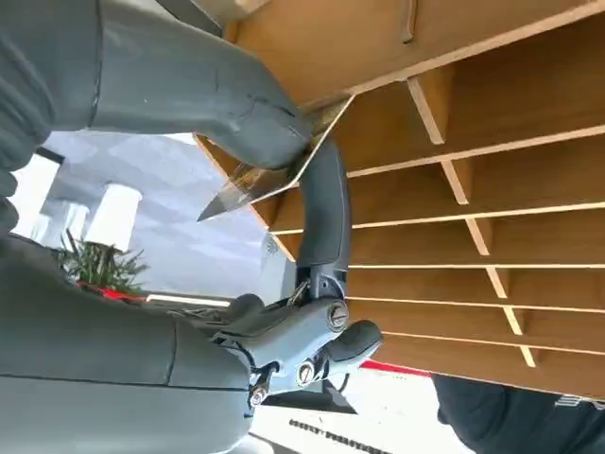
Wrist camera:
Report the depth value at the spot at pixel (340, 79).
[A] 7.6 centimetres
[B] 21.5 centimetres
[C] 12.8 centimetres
C
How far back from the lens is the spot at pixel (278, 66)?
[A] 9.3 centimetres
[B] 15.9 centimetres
B
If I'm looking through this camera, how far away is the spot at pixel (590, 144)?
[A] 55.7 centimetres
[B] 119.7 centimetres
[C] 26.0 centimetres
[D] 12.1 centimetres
D
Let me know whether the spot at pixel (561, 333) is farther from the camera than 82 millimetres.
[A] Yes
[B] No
A
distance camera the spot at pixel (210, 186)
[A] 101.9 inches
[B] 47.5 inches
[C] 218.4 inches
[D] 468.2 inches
A
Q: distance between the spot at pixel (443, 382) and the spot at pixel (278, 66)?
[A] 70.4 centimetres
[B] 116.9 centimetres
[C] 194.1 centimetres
A
